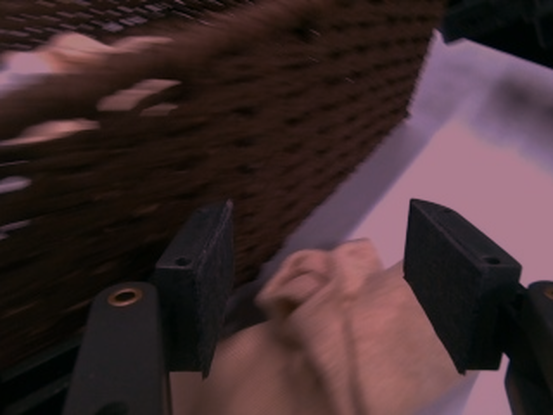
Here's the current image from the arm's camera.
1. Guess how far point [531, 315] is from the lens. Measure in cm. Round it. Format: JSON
{"answer_cm": 6}
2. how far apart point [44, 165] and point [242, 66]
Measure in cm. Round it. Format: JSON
{"answer_cm": 6}
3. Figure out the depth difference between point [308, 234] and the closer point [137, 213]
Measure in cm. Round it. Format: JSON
{"answer_cm": 10}
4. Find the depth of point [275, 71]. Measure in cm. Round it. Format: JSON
{"answer_cm": 12}
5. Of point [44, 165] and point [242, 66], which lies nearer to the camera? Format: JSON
{"answer": "point [44, 165]"}
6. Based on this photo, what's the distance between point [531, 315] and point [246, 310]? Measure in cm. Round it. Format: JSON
{"answer_cm": 13}
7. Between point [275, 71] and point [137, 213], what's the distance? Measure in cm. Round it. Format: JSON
{"answer_cm": 6}
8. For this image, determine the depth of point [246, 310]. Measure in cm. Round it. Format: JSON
{"answer_cm": 17}
